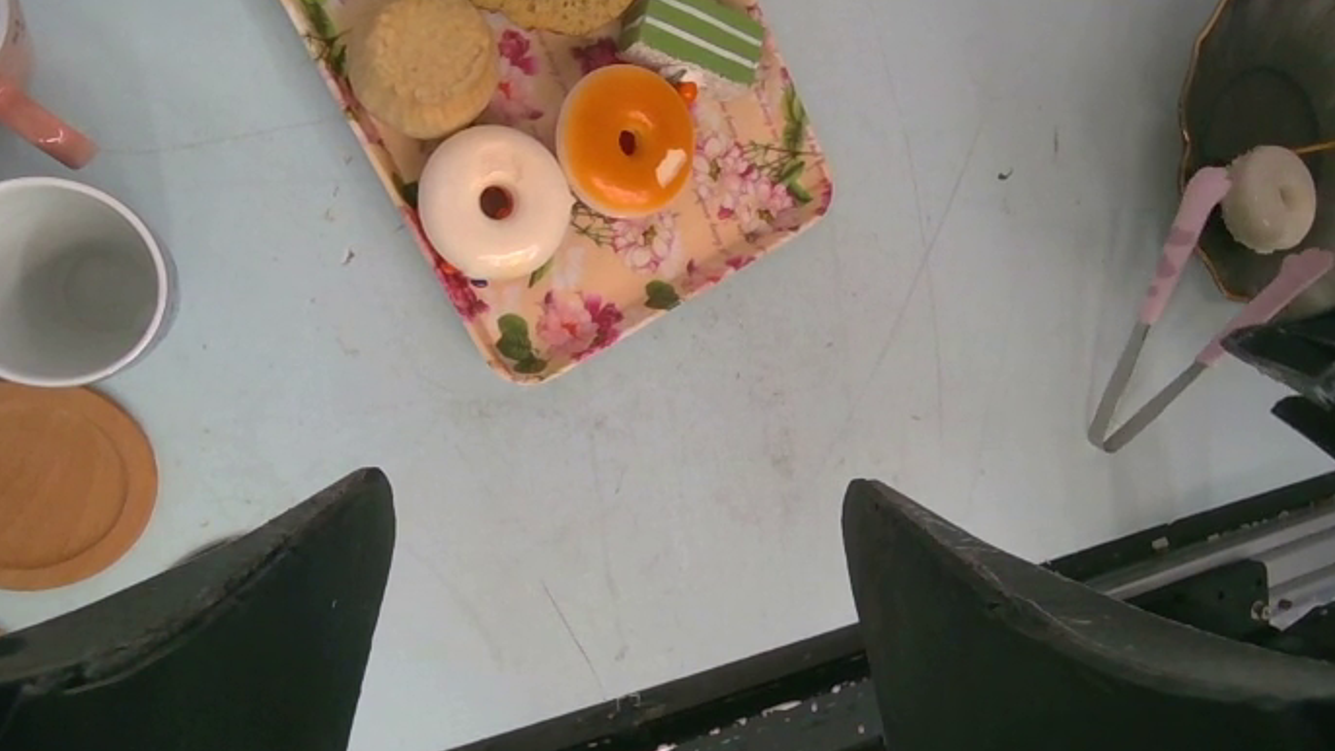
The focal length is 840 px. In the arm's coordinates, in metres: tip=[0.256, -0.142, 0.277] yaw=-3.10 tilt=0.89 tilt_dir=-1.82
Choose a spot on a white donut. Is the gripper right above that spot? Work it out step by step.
White donut: at (489, 176)
Where the gripper would land: (431, 410)
Gap right in the image ≈ 0.022 m
Gap up in the image ≈ 0.106 m
Image right, in the arm's axes = (cos(yaw), sin(yaw)) = (cos(-3.10), sin(-3.10)) = (-0.999, -0.042)
Image up, in the arm's axes = (-sin(yaw), cos(yaw)) = (0.042, -0.999)
Move = gap right * image right + gap up * image up = 0.022 * (-0.999, -0.042) + 0.106 * (0.042, -0.999) = (-0.018, -0.107) m
Target = tip + move = (0.256, -0.142) + (-0.018, -0.107) = (0.238, -0.249) m
Distance to move = sqrt((-0.018)^2 + (-0.107)^2) = 0.109 m
Lined up (within 0.02 m)? 0.109 >= 0.02, so no
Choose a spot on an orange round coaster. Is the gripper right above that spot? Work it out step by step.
Orange round coaster: at (26, 477)
Where the gripper would land: (431, 410)
Gap right in the image ≈ -0.166 m
Gap up in the image ≈ -0.024 m
Image right, in the arm's axes = (cos(yaw), sin(yaw)) = (cos(-3.10), sin(-3.10)) = (-0.999, -0.042)
Image up, in the arm's axes = (-sin(yaw), cos(yaw)) = (0.042, -0.999)
Move = gap right * image right + gap up * image up = -0.166 * (-0.999, -0.042) + (-0.024) * (0.042, -0.999) = (0.165, 0.031) m
Target = tip + move = (0.256, -0.142) + (0.165, 0.031) = (0.421, -0.111) m
Distance to move = sqrt(0.165^2 + 0.031^2) = 0.168 m
Lined up (within 0.02 m)? 0.168 >= 0.02, so no
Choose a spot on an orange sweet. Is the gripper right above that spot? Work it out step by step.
Orange sweet: at (627, 121)
Where the gripper would land: (431, 410)
Gap right in the image ≈ 0.088 m
Gap up in the image ≈ 0.134 m
Image right, in the arm's axes = (cos(yaw), sin(yaw)) = (cos(-3.10), sin(-3.10)) = (-0.999, -0.042)
Image up, in the arm's axes = (-sin(yaw), cos(yaw)) = (0.042, -0.999)
Move = gap right * image right + gap up * image up = 0.088 * (-0.999, -0.042) + 0.134 * (0.042, -0.999) = (-0.082, -0.138) m
Target = tip + move = (0.256, -0.142) + (-0.082, -0.138) = (0.174, -0.280) m
Distance to move = sqrt((-0.082)^2 + (-0.138)^2) = 0.161 m
Lined up (within 0.02 m)? 0.161 >= 0.02, so no
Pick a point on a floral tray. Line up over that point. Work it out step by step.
Floral tray: at (633, 267)
Where the gripper would land: (431, 410)
Gap right in the image ≈ 0.103 m
Gap up in the image ≈ 0.071 m
Image right, in the arm's axes = (cos(yaw), sin(yaw)) = (cos(-3.10), sin(-3.10)) = (-0.999, -0.042)
Image up, in the arm's axes = (-sin(yaw), cos(yaw)) = (0.042, -0.999)
Move = gap right * image right + gap up * image up = 0.103 * (-0.999, -0.042) + 0.071 * (0.042, -0.999) = (-0.100, -0.075) m
Target = tip + move = (0.256, -0.142) + (-0.100, -0.075) = (0.156, -0.217) m
Distance to move = sqrt((-0.100)^2 + (-0.075)^2) = 0.125 m
Already lined up (within 0.02 m)? 0.125 >= 0.02, so no
